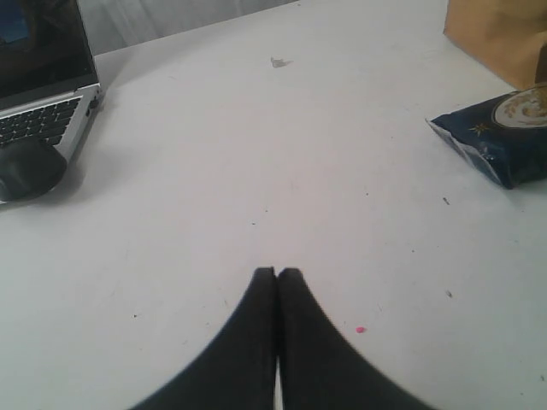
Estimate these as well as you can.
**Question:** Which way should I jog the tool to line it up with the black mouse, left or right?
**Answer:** The black mouse? left.

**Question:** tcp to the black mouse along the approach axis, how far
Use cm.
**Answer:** 29.3 cm.

